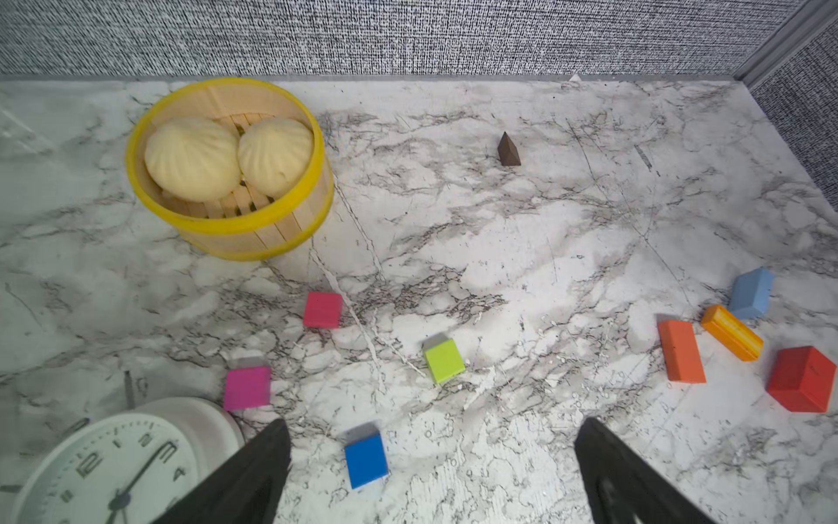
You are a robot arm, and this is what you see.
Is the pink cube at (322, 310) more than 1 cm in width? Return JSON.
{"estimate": true}
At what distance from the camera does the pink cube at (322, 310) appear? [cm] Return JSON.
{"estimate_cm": 27.5}
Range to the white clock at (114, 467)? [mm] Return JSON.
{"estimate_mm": 192}
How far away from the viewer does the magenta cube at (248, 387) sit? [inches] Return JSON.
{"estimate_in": 9.6}
